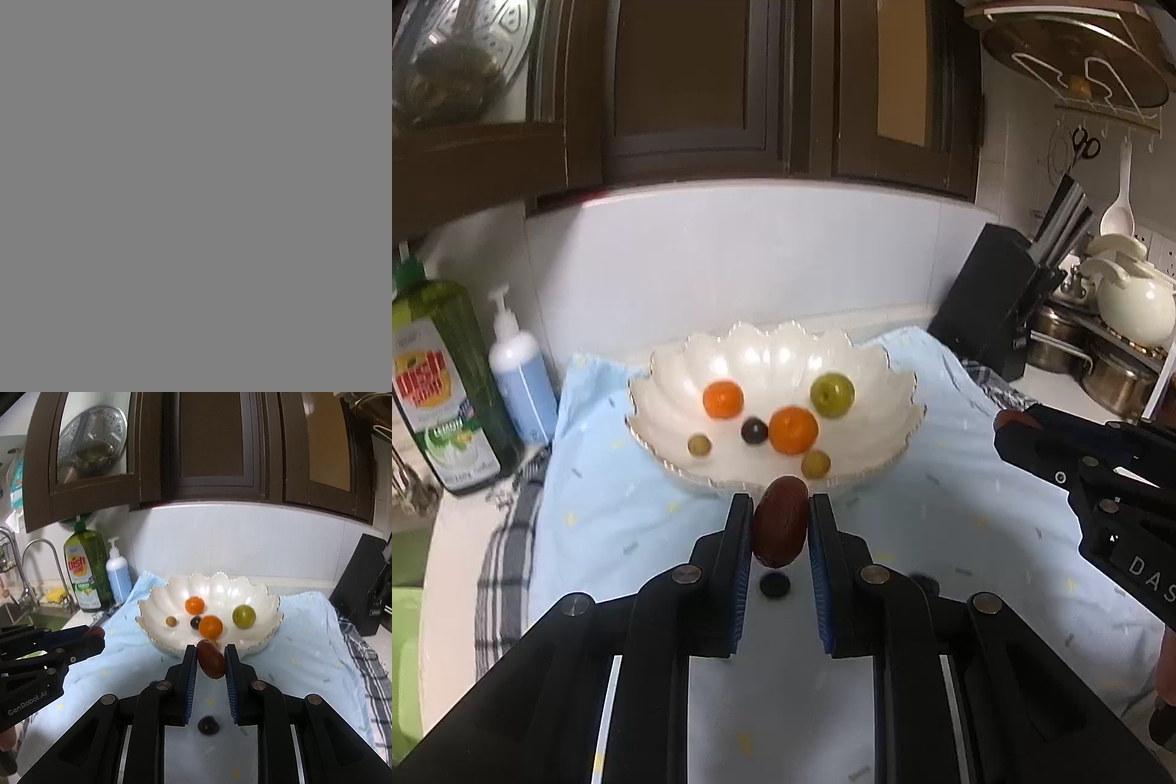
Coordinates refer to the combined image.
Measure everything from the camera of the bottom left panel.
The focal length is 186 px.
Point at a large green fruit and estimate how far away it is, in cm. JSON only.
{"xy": [244, 617], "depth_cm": 35.9}
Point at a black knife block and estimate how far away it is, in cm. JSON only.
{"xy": [364, 585], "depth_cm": 30.7}
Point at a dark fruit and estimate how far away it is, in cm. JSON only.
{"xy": [208, 725], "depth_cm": 19.4}
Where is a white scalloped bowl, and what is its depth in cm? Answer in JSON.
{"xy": [160, 603], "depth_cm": 41.1}
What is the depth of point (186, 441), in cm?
42.7
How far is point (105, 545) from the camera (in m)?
0.458
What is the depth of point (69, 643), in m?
0.114
